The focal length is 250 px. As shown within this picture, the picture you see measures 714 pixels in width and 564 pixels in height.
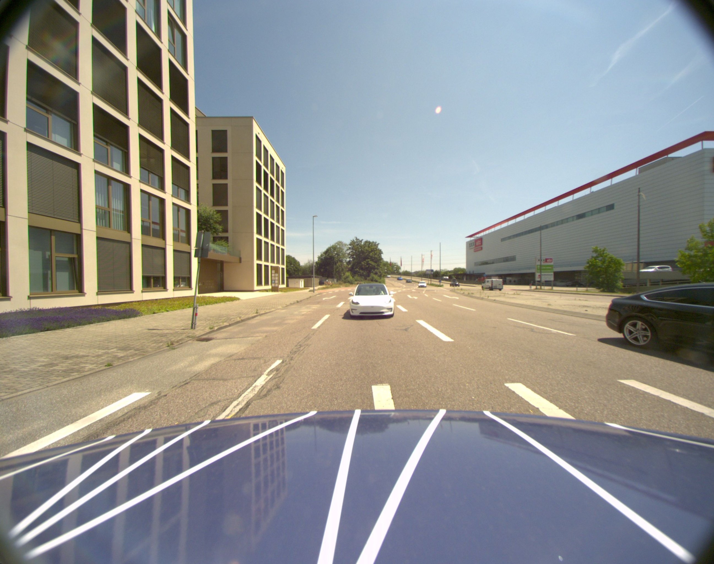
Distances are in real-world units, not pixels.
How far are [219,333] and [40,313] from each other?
8063 millimetres

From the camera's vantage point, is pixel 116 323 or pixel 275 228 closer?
pixel 116 323

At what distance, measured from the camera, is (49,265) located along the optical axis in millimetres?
11505

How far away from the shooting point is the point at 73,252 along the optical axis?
12.6 metres

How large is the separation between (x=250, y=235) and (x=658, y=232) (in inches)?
3356

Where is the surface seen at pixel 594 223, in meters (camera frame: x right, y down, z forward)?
(68.28, -17.72, 72.54)

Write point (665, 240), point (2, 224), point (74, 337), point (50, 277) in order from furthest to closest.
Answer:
1. point (665, 240)
2. point (50, 277)
3. point (2, 224)
4. point (74, 337)

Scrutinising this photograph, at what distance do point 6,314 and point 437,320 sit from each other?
1701 cm

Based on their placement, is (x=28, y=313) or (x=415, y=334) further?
(x=28, y=313)

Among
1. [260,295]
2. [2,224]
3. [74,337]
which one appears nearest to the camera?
[74,337]

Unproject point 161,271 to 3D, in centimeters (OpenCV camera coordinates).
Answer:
(-1396, -96, 1776)

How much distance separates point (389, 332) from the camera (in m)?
8.17

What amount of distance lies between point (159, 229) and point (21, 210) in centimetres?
1172

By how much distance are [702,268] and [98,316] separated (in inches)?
1829

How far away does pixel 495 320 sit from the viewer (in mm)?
10000

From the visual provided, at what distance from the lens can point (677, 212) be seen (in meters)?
52.9

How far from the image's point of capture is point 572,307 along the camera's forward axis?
1285 centimetres

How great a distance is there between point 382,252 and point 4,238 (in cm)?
6931

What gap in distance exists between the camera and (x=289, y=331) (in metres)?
8.71

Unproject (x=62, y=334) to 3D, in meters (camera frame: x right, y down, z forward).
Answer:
(-9.69, 1.62, 8.20)

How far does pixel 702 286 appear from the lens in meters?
23.9

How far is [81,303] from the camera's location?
41.2 ft

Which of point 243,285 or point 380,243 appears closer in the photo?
point 243,285
